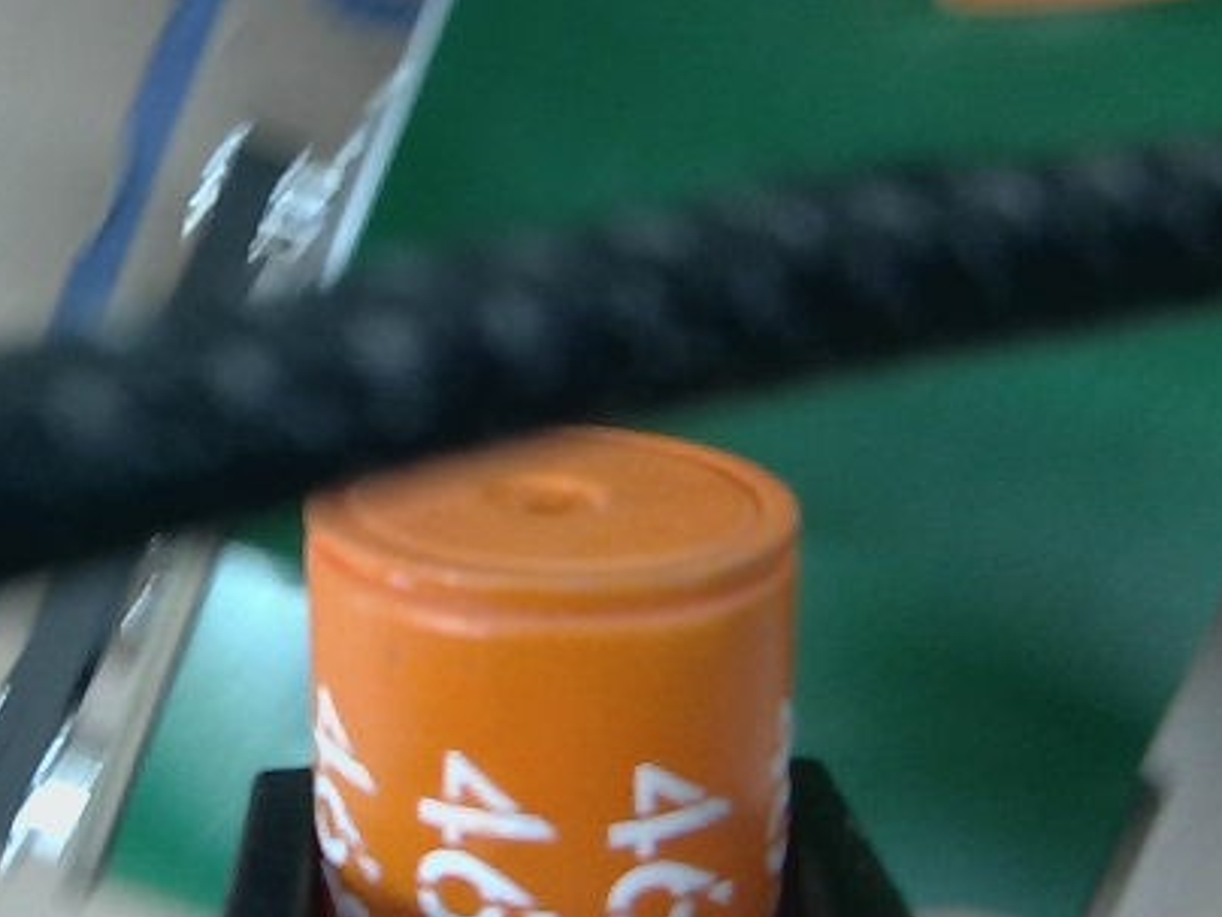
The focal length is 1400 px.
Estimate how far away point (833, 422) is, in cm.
21.7
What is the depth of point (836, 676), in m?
0.220
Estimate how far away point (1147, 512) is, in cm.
21.9
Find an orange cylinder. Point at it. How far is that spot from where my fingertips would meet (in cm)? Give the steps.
Where the fingertips would meet: pixel (534, 845), depth ≈ 16.0 cm
Orange cylinder: pixel (555, 615), depth ≈ 11.1 cm
Ahead = object depth - fingertip depth = 11.1 - 16.0 = -4.9 cm
Right of the fingertips ≈ -0.2 cm
Down from the fingertips ≈ -3.6 cm
Total distance = √(ahead² + right² + down²) = √((-4.9)² + (-0.2)² + (-3.6)²) = 6.1 cm
